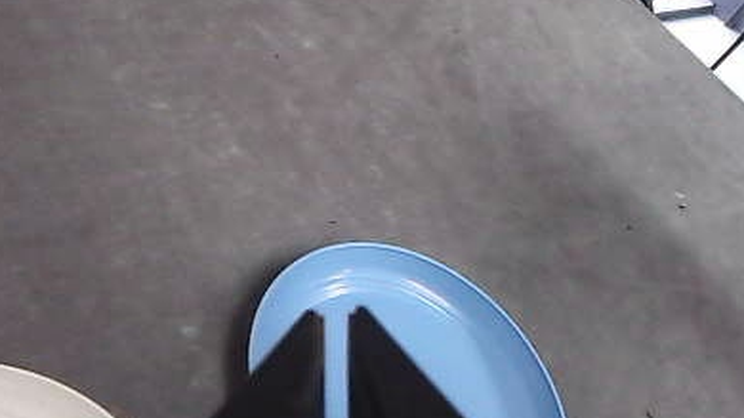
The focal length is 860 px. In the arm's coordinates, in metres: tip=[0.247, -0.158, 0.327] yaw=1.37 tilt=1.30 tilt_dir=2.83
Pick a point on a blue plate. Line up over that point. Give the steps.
Blue plate: at (456, 376)
Spot straight below the gripper: below the image
Offset right in the image ≈ 0.194 m
Offset up in the image ≈ 0.252 m
Image right, in the arm's axes = (cos(yaw), sin(yaw)) = (cos(1.37), sin(1.37)) = (0.199, 0.980)
Image up, in the arm's axes = (-sin(yaw), cos(yaw)) = (-0.980, 0.199)
Move = offset right × image right + offset up × image up = 0.194 × (0.199, 0.980) + 0.252 × (-0.980, 0.199) = (-0.208, 0.240) m
New position = tip + move = (0.247, -0.158) + (-0.208, 0.240) = (0.039, 0.082) m
Distance to move = √((-0.208)² + 0.240²) = 0.318 m
Lined up before moving (within 0.02 m)? 0.318 ≥ 0.02, so no
